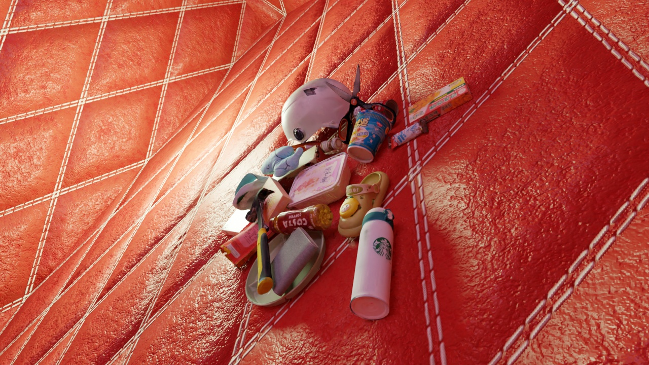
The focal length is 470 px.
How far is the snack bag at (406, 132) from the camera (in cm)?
113.5
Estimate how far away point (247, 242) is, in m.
1.204
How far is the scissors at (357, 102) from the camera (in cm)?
125.8
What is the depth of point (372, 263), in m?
0.819
